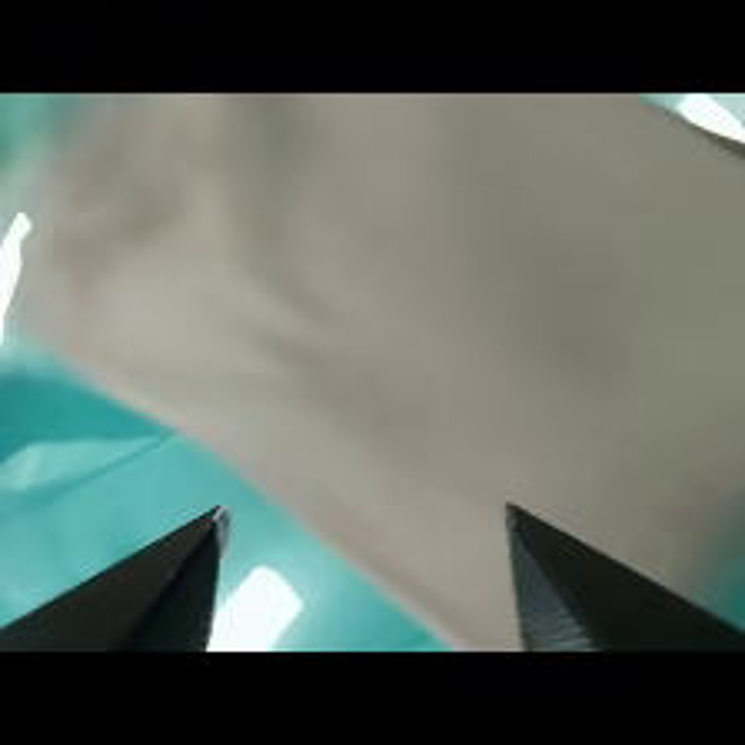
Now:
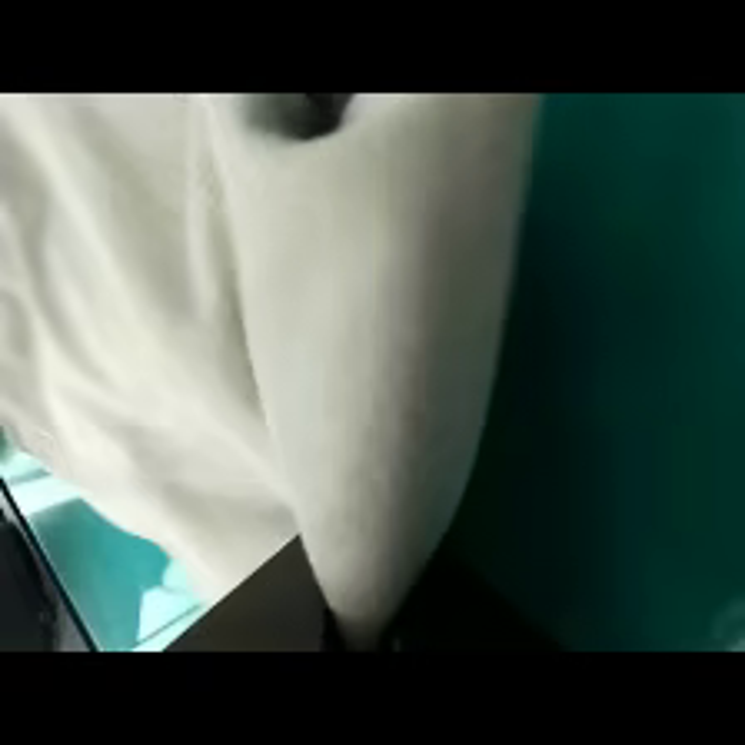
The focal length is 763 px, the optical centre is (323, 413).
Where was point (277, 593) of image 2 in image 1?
on the gripper
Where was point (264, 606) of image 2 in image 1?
on the gripper
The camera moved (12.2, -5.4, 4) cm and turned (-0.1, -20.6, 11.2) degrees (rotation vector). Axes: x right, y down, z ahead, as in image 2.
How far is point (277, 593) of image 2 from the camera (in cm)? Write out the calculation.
Match in image 1: it moves with the camera, so can't triangulate
Depth ≈ 12.3 cm
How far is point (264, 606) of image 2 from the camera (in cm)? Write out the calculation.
Match in image 1: it moves with the camera, so can't triangulate
Depth ≈ 11.7 cm
